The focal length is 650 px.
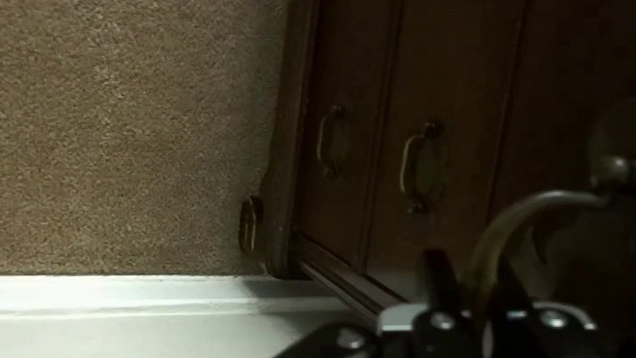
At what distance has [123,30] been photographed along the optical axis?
747mm

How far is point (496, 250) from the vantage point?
163 mm

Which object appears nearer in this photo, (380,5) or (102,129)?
(380,5)

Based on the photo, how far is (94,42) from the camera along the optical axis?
2.418 feet

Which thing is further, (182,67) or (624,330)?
(182,67)

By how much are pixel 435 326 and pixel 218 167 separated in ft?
2.324

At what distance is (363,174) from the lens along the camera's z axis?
1.972ft

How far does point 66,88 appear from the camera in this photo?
734 millimetres

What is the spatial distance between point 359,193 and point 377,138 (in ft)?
0.194

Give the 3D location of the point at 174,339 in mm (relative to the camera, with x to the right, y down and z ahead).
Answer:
(-149, 168, 679)

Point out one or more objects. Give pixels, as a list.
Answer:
- curved brass-toned metal handle (511, 226)

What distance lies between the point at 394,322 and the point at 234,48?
2.274 feet

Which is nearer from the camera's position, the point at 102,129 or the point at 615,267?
the point at 615,267

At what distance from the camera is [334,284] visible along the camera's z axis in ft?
2.082

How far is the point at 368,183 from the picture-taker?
0.592m

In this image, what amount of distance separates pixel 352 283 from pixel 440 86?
0.676 ft

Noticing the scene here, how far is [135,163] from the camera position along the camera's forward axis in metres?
0.777

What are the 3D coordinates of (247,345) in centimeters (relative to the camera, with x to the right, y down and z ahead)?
(-7.5, 17.7, 68.7)
